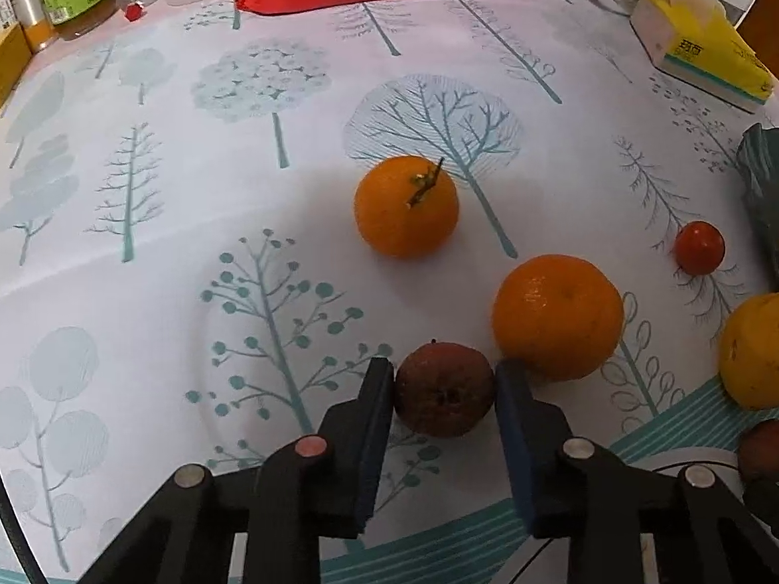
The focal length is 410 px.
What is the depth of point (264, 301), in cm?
14.5
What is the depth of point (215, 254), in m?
0.151
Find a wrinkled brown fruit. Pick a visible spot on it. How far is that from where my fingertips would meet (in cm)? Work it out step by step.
Where the fingertips would meet: at (436, 374), depth ≈ 13.1 cm
Wrinkled brown fruit: at (443, 390), depth ≈ 11.2 cm
Ahead = object depth - fingertip depth = 11.2 - 13.1 = -1.9 cm
Right of the fingertips ≈ 0.2 cm
Down from the fingertips ≈ 0.0 cm
Distance = sqrt(ahead^2 + right^2 + down^2) = sqrt((-1.9)^2 + 0.2^2 + 0.0^2) = 1.9 cm
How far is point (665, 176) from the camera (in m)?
0.220
